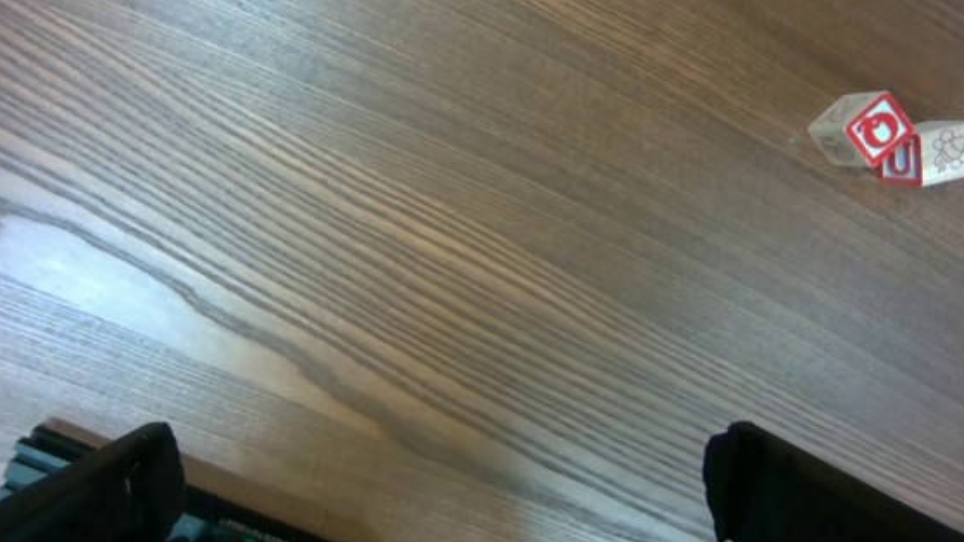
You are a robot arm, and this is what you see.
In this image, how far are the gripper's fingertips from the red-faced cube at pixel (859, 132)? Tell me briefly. About 314 mm from the red-faced cube at pixel (859, 132).
